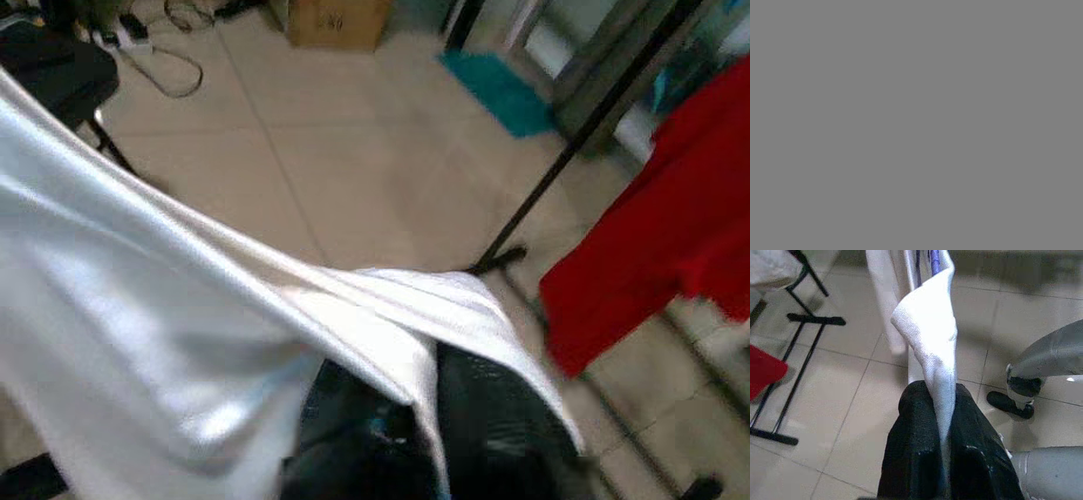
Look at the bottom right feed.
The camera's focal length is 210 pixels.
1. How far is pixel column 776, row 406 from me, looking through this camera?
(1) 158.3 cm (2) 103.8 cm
2
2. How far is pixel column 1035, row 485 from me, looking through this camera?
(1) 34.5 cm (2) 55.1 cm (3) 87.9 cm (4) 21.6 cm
1
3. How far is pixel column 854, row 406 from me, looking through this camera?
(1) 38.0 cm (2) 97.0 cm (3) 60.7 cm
2
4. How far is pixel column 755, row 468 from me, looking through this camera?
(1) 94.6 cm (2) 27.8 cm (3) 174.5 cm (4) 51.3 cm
1
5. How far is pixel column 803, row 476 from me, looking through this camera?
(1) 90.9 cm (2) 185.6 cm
1
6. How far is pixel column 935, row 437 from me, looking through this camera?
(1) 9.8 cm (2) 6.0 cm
2
